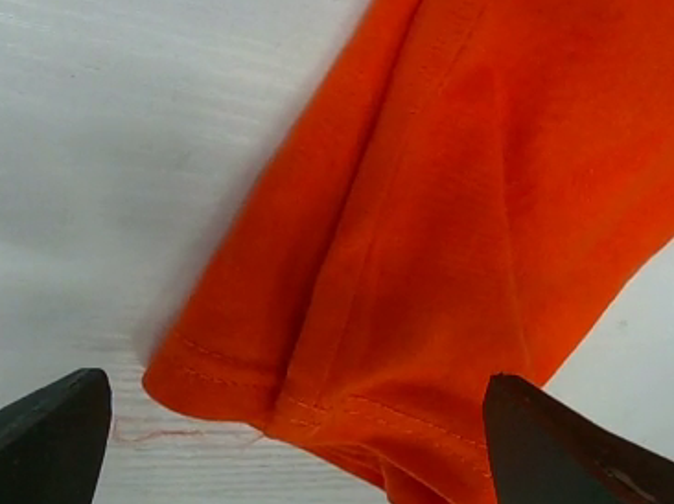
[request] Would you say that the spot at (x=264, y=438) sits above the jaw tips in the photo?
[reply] No
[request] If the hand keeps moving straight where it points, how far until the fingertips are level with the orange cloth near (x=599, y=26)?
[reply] 7.2 centimetres
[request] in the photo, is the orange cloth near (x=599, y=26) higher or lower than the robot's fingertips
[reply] Higher
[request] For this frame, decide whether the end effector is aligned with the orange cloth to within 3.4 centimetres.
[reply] No
